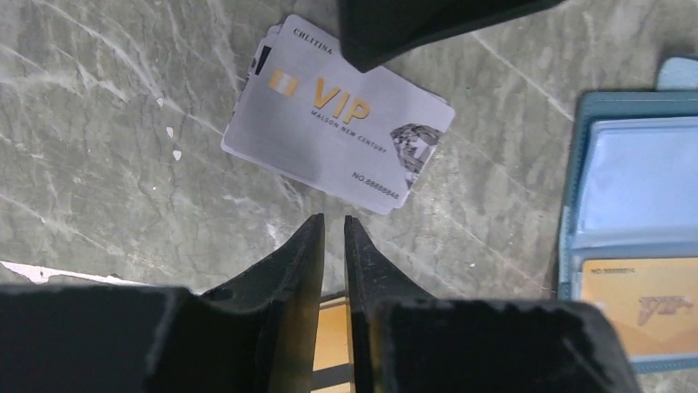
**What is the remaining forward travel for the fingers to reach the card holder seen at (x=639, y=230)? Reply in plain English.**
0.028 metres forward.

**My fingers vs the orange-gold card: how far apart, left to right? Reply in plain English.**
Close to 0.173 metres right.

